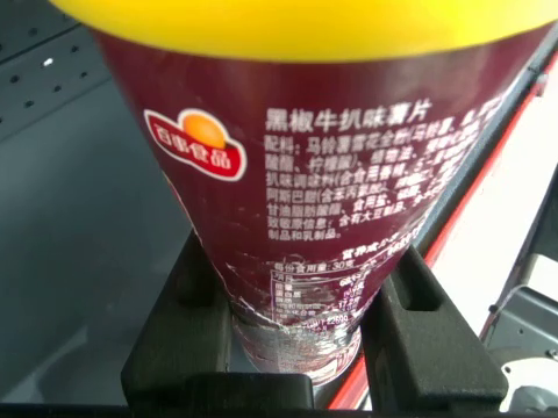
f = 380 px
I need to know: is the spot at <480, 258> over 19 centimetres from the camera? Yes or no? yes
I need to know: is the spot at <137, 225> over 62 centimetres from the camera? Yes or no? no
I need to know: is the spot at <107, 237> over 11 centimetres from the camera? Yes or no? yes
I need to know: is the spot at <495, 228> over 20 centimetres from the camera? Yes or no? yes
